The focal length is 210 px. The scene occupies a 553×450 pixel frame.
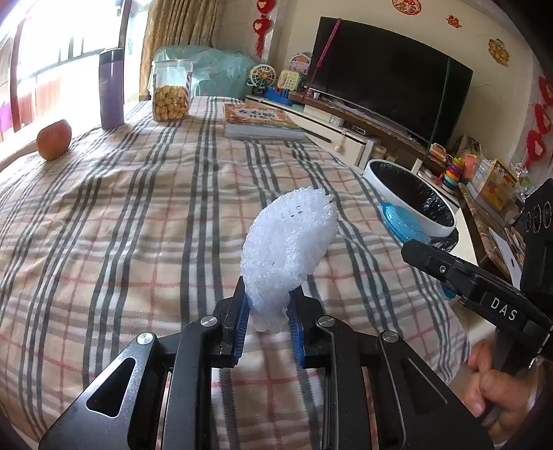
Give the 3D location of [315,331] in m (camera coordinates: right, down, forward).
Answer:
(0.020, 0.041, 0.075)

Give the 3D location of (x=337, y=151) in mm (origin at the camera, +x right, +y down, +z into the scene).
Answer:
(505, -541, 1386)

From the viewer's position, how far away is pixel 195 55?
151.0cm

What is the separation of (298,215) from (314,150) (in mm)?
298

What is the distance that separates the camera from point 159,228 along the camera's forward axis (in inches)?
7.35

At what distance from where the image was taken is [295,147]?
1.198 feet

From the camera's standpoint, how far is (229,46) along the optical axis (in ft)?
6.019

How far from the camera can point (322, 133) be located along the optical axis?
140.9 centimetres

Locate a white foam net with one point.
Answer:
(290, 242)

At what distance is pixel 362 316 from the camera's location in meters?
0.155

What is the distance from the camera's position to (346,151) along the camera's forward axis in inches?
53.28

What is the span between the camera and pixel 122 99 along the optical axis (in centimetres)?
34.8

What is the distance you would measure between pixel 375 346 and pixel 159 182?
0.832 feet

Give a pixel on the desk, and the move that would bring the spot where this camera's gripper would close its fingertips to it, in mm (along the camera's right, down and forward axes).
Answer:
[121, 225], offset (-145, -37, 49)

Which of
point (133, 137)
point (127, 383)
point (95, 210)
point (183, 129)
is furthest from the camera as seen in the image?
point (183, 129)

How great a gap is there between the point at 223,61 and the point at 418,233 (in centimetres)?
217.1

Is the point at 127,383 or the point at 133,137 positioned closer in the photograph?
the point at 127,383

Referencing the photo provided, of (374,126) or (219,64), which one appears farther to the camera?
(219,64)

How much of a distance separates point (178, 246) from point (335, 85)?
1.717m
